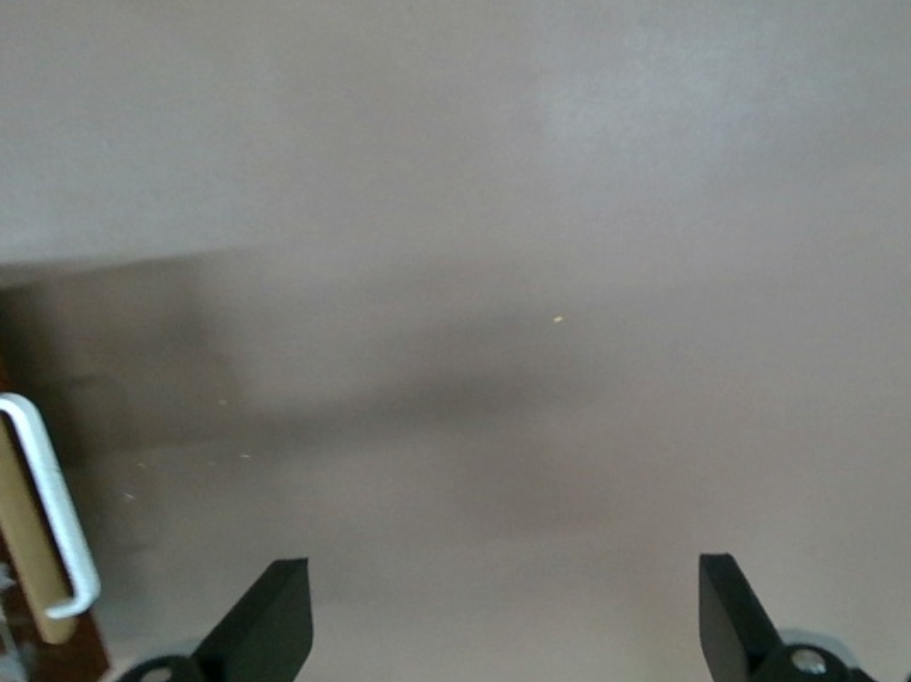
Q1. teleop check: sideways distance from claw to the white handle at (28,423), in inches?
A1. 13.3 to the left

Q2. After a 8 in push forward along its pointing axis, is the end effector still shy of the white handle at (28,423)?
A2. yes

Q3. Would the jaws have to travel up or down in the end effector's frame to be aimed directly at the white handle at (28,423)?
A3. down

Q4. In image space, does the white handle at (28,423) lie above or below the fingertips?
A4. above

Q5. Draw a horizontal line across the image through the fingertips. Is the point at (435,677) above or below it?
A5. below

